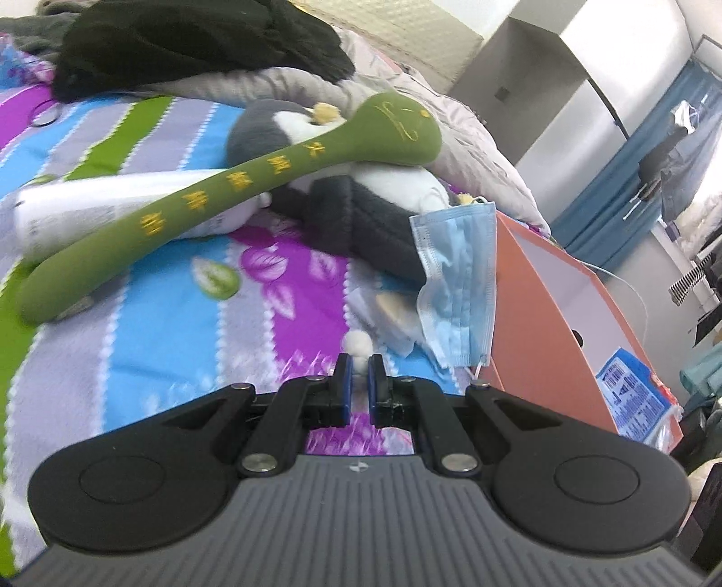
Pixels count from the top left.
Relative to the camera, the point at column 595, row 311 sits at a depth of 50 cm.
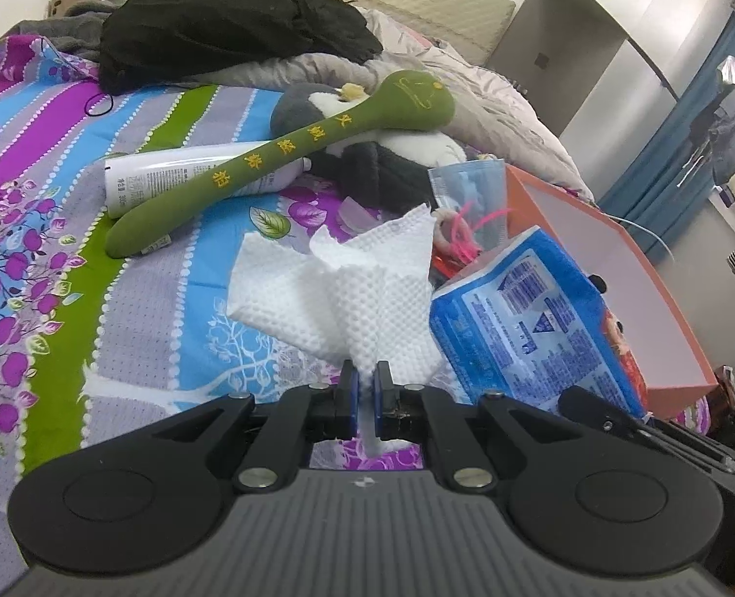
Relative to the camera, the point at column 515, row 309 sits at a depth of 22 cm.
